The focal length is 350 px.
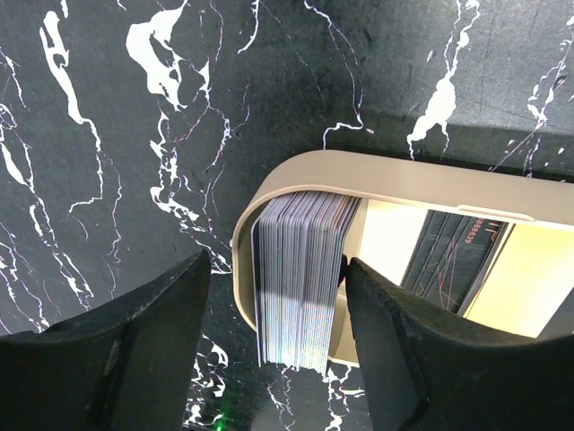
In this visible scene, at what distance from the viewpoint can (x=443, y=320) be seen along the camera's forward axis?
0.08m

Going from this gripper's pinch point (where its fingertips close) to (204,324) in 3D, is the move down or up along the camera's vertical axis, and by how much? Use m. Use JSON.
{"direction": "down", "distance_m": 0.061}

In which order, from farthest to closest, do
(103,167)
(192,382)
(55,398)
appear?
(192,382)
(103,167)
(55,398)

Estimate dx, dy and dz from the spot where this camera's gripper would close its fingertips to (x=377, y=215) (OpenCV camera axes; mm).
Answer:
(49, -20, 25)

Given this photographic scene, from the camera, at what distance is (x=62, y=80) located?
17.6 cm

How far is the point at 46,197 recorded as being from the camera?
0.737 ft

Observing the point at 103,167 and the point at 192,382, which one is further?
the point at 192,382

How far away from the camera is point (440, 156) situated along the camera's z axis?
0.15m

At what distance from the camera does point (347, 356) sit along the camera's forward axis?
0.607 feet

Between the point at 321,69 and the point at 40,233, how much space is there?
0.22m

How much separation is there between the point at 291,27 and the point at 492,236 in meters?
0.13

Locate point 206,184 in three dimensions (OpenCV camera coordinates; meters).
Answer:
(-0.040, -0.018, 0.191)

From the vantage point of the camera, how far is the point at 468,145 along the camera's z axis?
14.9 cm

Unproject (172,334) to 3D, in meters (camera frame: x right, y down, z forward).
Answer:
(-0.030, 0.033, 0.099)

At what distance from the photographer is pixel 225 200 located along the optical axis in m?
0.19

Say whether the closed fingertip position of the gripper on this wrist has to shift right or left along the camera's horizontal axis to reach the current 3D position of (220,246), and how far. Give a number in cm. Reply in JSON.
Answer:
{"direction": "left", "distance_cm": 3.5}

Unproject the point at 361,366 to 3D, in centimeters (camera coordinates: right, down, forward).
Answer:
(2.7, 5.0, 11.7)

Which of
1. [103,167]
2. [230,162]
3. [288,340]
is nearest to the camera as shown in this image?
[288,340]

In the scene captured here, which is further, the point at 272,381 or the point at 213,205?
the point at 272,381

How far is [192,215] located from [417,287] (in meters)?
0.13

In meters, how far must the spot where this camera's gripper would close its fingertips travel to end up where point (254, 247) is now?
0.02

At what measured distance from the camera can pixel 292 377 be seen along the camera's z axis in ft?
0.90

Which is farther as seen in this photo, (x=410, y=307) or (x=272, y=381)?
(x=272, y=381)

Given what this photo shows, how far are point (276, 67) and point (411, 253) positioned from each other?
0.11m

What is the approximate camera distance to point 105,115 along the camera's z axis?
18.1 centimetres

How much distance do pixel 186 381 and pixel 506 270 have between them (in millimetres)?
145

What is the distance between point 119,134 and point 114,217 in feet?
0.20
